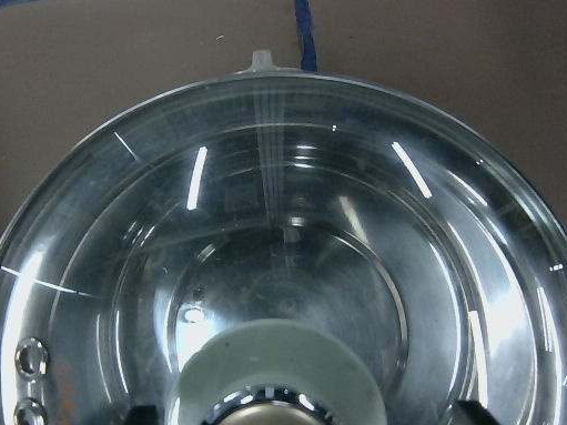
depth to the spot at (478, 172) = 0.196 meters
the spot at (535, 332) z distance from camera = 0.204 meters
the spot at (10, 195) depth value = 0.334 meters
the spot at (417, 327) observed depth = 0.268 meters
